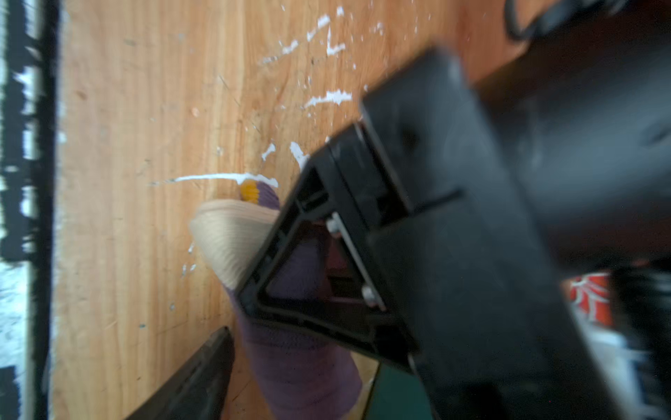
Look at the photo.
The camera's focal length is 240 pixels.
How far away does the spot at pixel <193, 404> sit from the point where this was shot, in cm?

6.7 centimetres

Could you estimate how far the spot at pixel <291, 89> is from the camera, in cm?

13.8 centimetres

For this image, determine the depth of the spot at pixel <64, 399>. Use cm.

9.4 centimetres

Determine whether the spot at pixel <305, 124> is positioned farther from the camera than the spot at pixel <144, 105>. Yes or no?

Yes

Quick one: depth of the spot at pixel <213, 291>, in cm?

12.1 centimetres

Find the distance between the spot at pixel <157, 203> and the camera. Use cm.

10.7 centimetres

